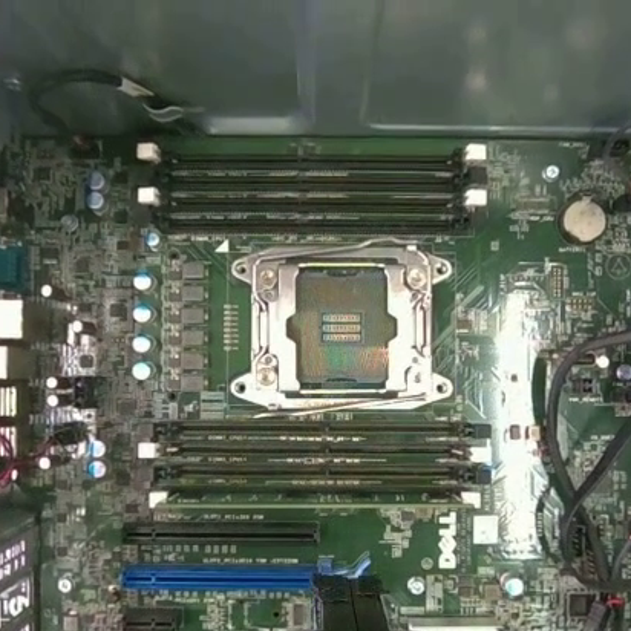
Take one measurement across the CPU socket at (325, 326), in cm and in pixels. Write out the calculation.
Real size ≈ 8.4 cm
Edges: (251, 326), (431, 326)
Size in pixels = 431 - 251 = 180 px
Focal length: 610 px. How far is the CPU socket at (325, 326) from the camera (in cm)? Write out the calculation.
Distance = focal length * real size / size in pixels = 610 * 8.4 / 180 = 28.5 cm
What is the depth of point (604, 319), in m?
0.286
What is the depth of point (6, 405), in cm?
27.1
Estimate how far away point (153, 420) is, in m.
0.285
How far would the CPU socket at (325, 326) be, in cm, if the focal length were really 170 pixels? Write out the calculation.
Distance = focal length * real size / size in pixels = 170 * 8.4 / 180 = 7.9 cm
